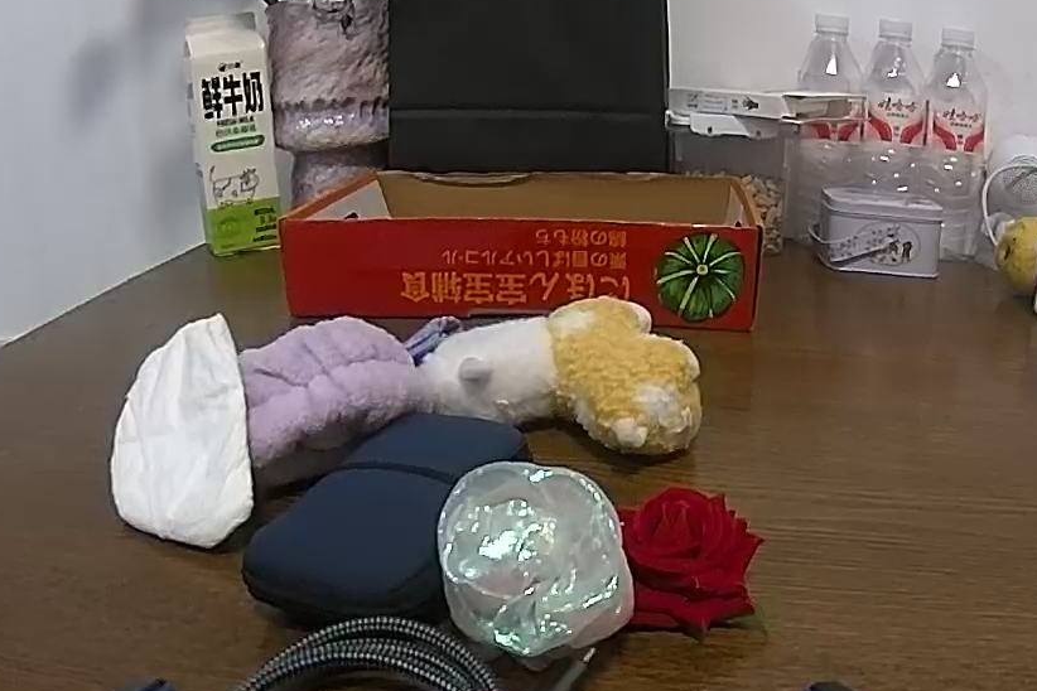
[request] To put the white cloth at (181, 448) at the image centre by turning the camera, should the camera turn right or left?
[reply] left
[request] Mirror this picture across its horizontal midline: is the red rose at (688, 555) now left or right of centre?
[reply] right
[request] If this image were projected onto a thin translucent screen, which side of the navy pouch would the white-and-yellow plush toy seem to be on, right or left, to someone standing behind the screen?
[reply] left
